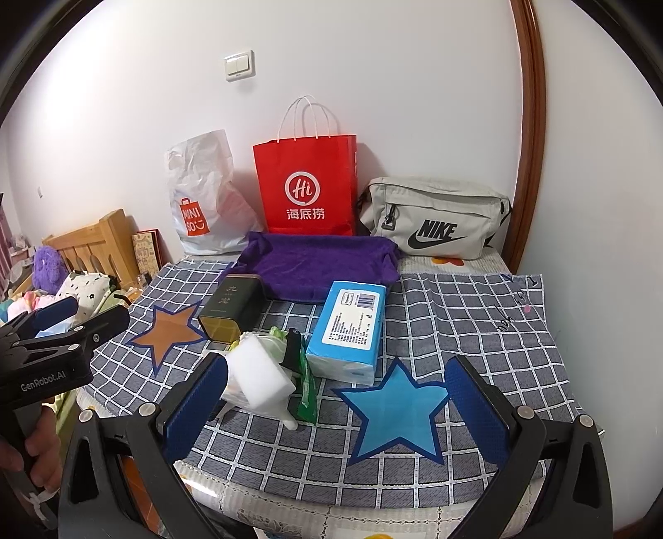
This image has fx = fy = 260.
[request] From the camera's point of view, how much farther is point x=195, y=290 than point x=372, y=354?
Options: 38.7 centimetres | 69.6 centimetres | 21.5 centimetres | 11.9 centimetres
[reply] 21.5 centimetres
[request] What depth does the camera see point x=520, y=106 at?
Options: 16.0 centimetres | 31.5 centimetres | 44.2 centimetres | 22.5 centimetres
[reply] 44.2 centimetres
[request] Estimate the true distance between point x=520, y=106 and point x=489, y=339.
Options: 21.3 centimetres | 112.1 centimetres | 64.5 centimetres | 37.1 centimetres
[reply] 64.5 centimetres
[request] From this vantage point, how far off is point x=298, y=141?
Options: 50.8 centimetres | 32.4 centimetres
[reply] 50.8 centimetres
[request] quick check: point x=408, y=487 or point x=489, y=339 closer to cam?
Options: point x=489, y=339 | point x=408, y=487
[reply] point x=408, y=487
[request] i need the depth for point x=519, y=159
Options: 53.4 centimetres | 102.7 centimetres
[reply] 53.4 centimetres
